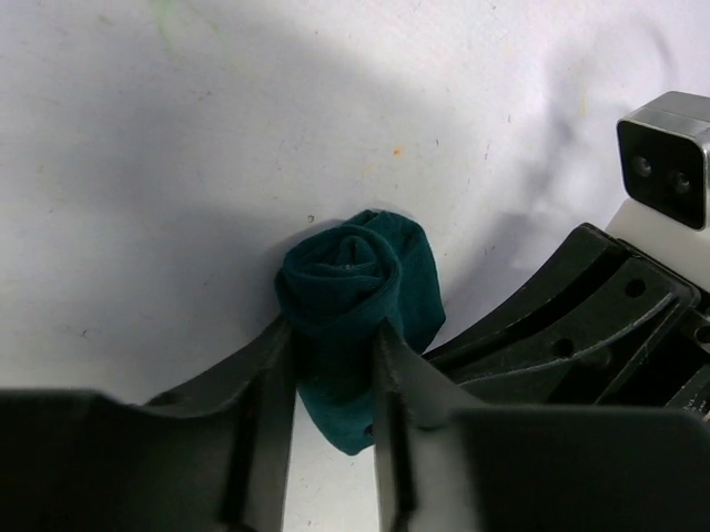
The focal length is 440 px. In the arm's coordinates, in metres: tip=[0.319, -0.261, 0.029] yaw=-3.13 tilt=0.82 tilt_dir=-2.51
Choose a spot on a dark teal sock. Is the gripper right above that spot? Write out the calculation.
Dark teal sock: at (361, 274)
Where the gripper would land: (336, 320)
Error right in the picture ~ 0.004 m
Error up in the picture ~ 0.019 m
Picture right, in the arm's axes = (cos(yaw), sin(yaw)) = (cos(-3.13), sin(-3.13)) = (-1.000, -0.012)
Picture up, in the arm's axes = (-sin(yaw), cos(yaw)) = (0.012, -1.000)
Move = error right * picture right + error up * picture up = 0.004 * (-1.000, -0.012) + 0.019 * (0.012, -1.000) = (-0.004, -0.019) m
New position = tip + move = (0.319, -0.261) + (-0.004, -0.019) = (0.315, -0.280) m
Distance to move = sqrt((-0.004)**2 + (-0.019)**2) = 0.019 m
Lined up (within 0.02 m)? 0.019 < 0.02, so yes
